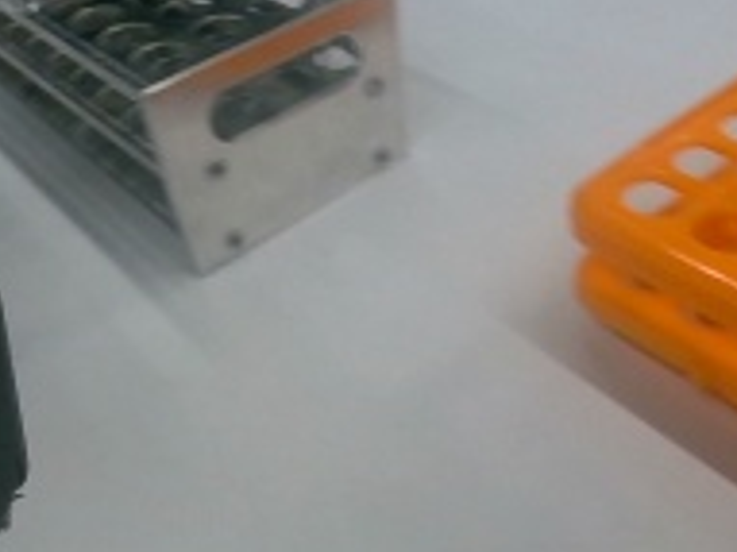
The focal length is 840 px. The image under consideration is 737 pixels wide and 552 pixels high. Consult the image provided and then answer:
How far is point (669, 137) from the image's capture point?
0.813 ft

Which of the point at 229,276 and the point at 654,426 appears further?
the point at 229,276

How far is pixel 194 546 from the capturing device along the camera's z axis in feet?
0.72

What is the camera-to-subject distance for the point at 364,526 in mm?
218

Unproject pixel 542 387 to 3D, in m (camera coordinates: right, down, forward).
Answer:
(0.051, 0.033, 0.246)

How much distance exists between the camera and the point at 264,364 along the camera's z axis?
266 millimetres

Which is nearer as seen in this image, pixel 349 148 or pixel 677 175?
pixel 677 175

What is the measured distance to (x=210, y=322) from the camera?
285 mm

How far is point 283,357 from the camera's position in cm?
26.8

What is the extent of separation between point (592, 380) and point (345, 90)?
5.39 inches

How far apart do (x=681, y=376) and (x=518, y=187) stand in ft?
0.35

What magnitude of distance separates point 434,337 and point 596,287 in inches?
2.10

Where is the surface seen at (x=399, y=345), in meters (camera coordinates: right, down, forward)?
(0.010, 0.022, 0.266)

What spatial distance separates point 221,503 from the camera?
0.23m

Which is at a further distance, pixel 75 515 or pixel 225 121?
pixel 225 121

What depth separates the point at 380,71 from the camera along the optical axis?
0.31m

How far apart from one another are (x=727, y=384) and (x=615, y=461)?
35mm

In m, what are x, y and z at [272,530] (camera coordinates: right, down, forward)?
(-0.026, 0.068, 0.220)

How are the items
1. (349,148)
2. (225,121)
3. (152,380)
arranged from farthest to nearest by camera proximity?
(349,148)
(225,121)
(152,380)

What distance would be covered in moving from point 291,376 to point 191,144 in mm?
82

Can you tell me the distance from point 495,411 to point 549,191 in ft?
0.35

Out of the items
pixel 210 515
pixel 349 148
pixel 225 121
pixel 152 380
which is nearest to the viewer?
pixel 210 515

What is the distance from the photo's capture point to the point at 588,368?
9.82 inches
